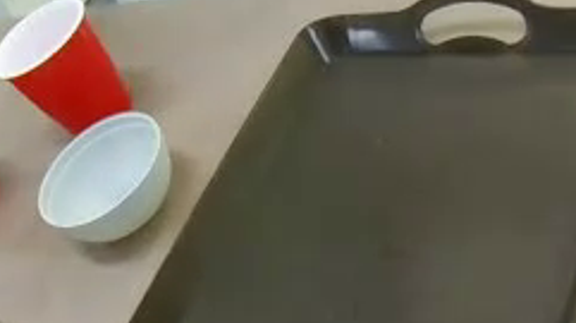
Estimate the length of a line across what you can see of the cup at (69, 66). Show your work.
Actual span ≈ 8.0 cm
Opposite edges: (21, 92), (104, 48)
Span in pixels = √((104 − 21)² + (92 − 48)²) = 94 px
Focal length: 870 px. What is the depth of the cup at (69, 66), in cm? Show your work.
Depth = focal length × actual span ÷ span in pixels = 870 × 8.0 ÷ 94 = 74.0 cm
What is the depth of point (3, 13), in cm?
272.2
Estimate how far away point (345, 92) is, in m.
0.646
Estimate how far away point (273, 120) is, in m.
0.647
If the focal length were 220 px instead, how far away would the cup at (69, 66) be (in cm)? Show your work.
Depth = focal length × actual span ÷ span in pixels = 220 × 8.0 ÷ 94 = 18.7 cm
